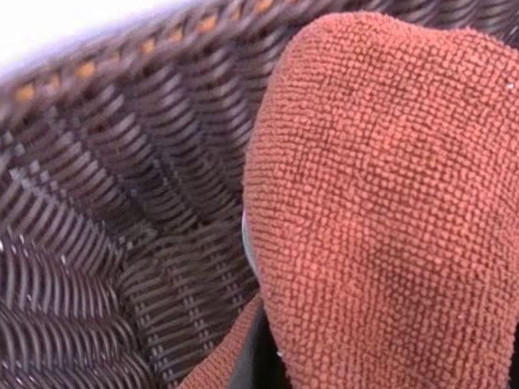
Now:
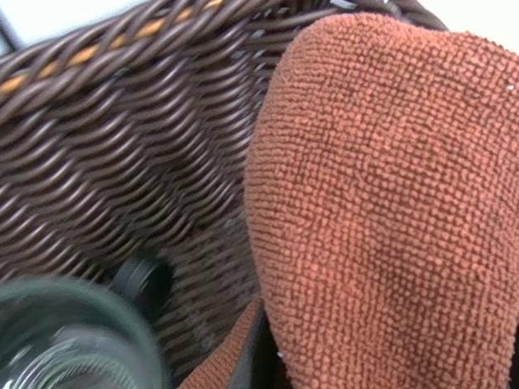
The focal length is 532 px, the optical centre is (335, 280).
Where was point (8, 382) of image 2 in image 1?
hidden
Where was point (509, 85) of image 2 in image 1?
moved
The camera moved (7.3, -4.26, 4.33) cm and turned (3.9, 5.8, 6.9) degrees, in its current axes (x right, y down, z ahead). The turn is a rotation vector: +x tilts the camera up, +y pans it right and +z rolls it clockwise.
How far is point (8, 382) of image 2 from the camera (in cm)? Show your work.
In image 1: hidden, so can't triangulate
Depth by eye: about 19.4 cm
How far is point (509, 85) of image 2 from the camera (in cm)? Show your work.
In image 1: it moved, so can't triangulate
Depth by eye: about 8.1 cm
